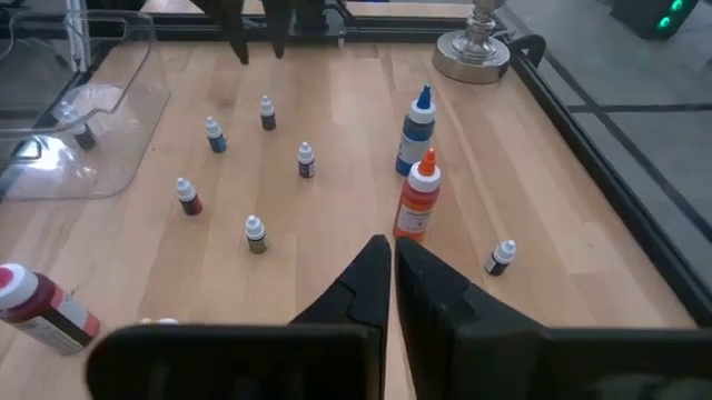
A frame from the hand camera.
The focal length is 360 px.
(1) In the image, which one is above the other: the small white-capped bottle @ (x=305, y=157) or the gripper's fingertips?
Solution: the small white-capped bottle @ (x=305, y=157)
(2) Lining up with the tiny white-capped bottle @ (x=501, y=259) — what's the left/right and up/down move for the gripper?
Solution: right by 0.130 m / down by 0.123 m
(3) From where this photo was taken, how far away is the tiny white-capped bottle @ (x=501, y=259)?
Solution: 0.350 m
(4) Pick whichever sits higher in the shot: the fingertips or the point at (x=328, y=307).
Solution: the fingertips
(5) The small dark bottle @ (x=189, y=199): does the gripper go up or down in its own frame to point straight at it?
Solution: down
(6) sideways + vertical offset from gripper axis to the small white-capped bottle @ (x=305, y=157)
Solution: left by 0.070 m / down by 0.049 m
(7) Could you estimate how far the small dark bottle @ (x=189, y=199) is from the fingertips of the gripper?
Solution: 0.332 m
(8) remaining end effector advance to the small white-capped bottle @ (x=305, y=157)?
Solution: 0.318 m
